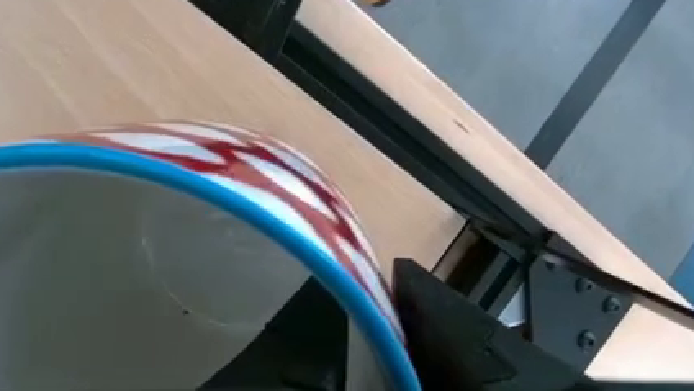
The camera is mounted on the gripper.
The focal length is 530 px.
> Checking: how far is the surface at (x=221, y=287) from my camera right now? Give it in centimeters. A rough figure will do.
Roughly 17 cm.
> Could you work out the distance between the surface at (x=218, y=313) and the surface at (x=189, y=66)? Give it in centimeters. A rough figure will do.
They're about 8 cm apart.
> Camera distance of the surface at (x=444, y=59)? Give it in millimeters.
It's 1090 mm away.
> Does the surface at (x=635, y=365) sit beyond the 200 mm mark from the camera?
yes
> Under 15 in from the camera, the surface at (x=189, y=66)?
yes
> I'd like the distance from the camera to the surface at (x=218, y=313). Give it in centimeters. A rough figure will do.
Around 17 cm.
